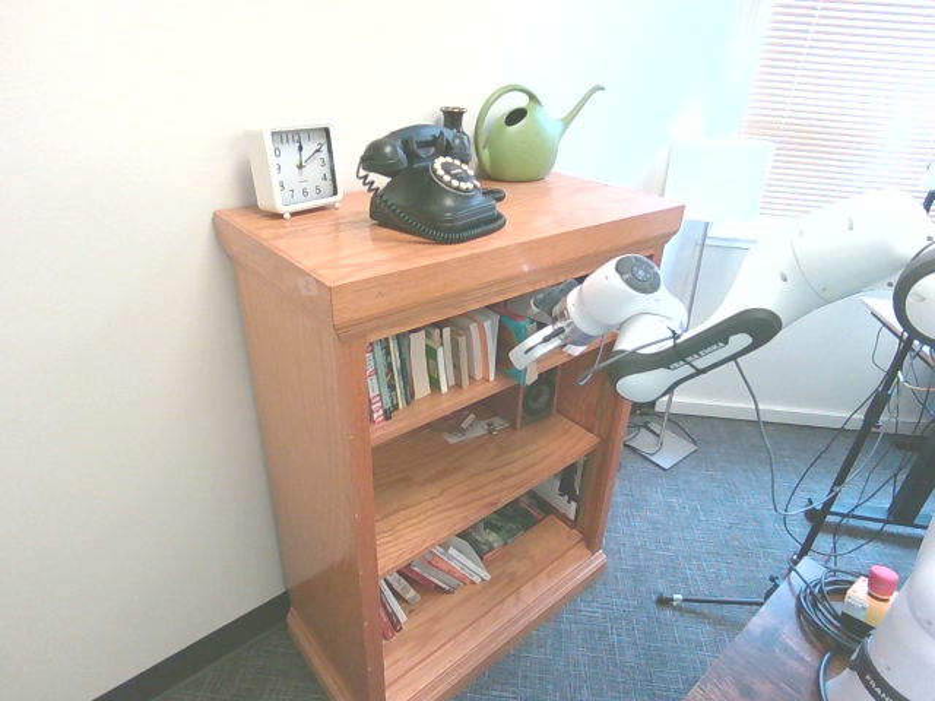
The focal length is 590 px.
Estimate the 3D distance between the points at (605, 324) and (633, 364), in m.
0.10
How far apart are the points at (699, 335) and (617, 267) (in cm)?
15.3
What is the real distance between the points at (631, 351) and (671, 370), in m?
0.06
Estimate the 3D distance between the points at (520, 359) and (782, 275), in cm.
40.7
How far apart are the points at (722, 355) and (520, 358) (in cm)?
31.8
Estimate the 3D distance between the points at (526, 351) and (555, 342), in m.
0.05
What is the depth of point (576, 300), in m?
0.91
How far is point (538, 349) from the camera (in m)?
0.94
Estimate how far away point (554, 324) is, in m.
0.95
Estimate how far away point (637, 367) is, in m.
0.82
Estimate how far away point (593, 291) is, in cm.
86.3
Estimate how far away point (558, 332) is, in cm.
93.7
